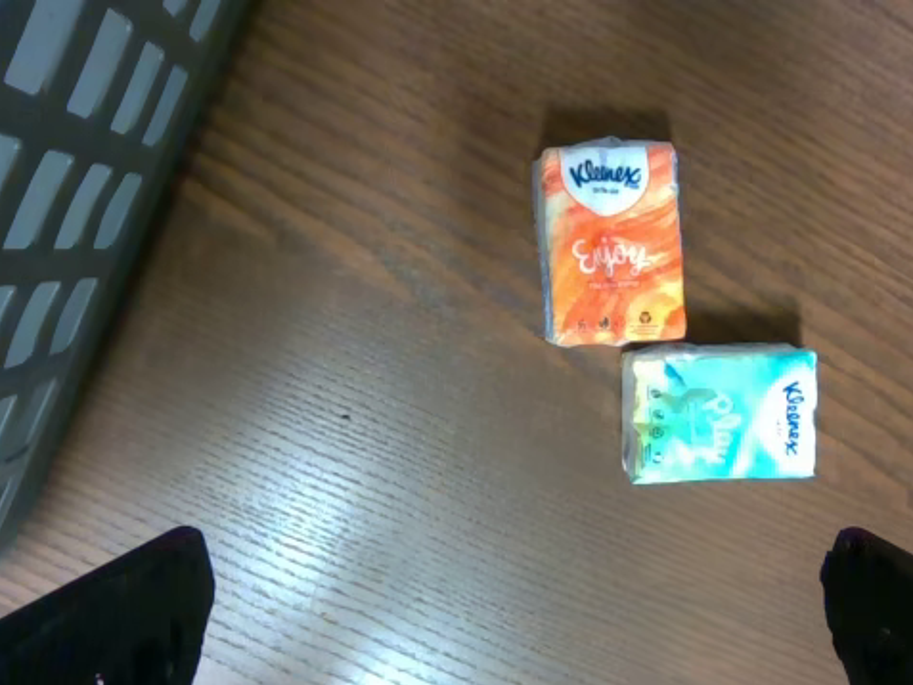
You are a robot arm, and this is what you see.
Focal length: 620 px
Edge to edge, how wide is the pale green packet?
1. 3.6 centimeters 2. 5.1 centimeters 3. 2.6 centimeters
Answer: 2.
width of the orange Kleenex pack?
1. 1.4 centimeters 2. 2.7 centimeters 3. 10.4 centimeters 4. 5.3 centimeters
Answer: 4.
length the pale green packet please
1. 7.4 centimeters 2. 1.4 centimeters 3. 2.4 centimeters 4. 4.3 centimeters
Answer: 1.
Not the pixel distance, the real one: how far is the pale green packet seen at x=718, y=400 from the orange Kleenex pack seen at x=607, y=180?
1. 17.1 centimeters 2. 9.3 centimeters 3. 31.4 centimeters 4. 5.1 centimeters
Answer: 2.
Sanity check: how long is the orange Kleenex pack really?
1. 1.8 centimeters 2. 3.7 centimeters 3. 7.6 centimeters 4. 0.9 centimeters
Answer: 3.
